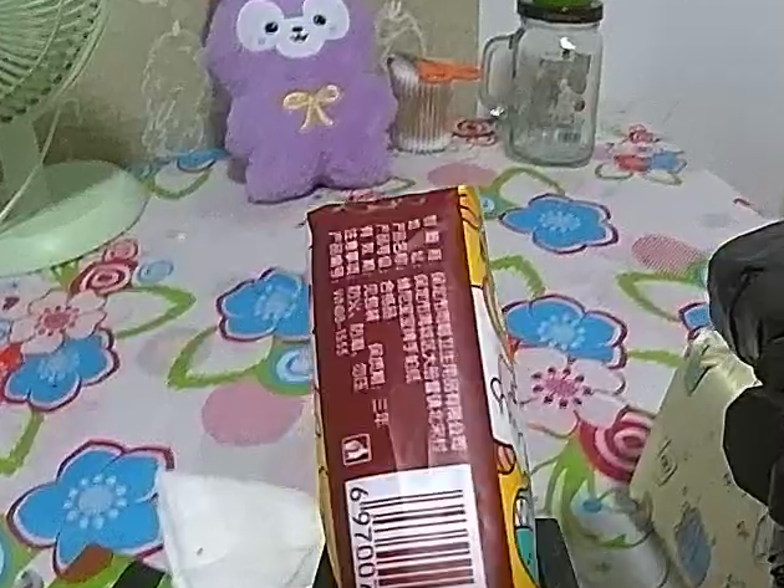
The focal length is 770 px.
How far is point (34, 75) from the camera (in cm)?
42.3
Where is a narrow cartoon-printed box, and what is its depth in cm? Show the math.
Pixel: (424, 492)
Edge pixels: (320, 493), (526, 471)
Apparent span = √((526 − 320)² + (493 − 471)²) = 207 px
Real span ≈ 2.4 cm
Distance = focal length × real span / apparent span = 770 × 2.4 / 207 = 8.9 cm
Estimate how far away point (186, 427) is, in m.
0.376
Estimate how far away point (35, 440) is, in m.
0.366
